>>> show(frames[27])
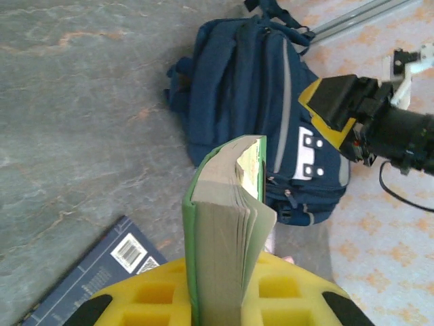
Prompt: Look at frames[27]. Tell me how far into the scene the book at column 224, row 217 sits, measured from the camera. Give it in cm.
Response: 6.0 centimeters

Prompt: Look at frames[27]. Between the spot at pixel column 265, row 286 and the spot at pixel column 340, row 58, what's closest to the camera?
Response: The spot at pixel column 265, row 286

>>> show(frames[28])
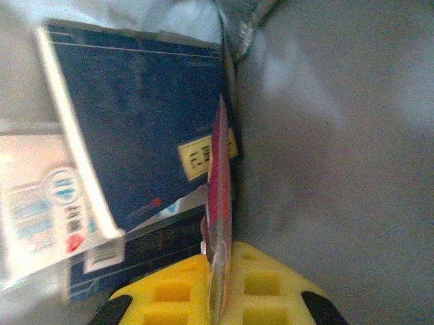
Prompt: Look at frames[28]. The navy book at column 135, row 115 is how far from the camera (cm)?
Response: 18.0 centimeters

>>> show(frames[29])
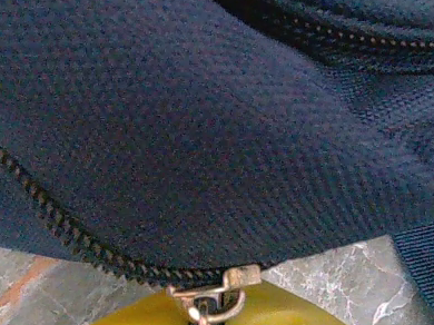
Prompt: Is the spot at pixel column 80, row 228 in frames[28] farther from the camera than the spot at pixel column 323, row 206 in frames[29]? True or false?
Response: True

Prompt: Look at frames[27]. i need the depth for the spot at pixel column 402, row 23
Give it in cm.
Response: 65.4 centimeters

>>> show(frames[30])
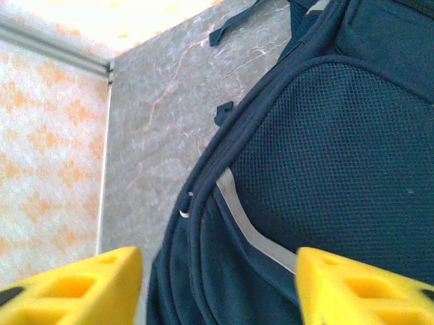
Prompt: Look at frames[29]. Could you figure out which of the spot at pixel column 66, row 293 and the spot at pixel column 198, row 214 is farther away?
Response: The spot at pixel column 66, row 293

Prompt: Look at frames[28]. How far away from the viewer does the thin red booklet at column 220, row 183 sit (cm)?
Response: 8.5 centimeters

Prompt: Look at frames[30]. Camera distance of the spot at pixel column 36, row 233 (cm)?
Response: 53.7 centimeters

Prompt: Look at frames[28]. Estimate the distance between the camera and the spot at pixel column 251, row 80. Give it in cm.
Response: 25.1 centimeters

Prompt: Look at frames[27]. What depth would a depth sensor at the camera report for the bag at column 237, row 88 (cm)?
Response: 34.3 centimeters

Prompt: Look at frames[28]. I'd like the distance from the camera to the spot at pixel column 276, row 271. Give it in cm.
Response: 7.2 centimeters

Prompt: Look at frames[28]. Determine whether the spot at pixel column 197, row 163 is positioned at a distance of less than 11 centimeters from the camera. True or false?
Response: False

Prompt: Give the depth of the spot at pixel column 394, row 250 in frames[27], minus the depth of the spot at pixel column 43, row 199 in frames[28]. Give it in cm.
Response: 50.1 centimeters

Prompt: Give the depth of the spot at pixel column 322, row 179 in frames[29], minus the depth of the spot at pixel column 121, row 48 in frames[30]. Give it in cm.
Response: -49.2 centimeters

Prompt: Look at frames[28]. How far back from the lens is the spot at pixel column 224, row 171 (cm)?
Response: 9.0 centimeters

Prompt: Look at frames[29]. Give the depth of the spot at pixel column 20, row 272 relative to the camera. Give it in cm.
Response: 11.5 centimeters

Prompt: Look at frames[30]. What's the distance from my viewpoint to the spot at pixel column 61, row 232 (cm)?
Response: 57.4 centimeters

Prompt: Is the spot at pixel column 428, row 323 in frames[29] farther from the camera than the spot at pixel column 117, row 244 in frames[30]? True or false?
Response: False

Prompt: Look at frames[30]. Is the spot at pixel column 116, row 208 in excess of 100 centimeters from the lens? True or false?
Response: False

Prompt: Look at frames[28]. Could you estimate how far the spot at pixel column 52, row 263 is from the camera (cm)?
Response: 15.0 centimeters

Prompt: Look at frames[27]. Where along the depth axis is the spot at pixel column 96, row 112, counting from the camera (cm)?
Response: 29.8 centimeters

